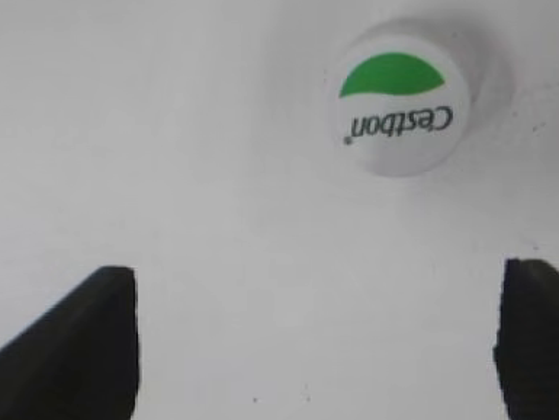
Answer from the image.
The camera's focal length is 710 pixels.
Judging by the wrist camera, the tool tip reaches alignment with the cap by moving up.
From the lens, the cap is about 147 millimeters away.
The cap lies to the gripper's right.
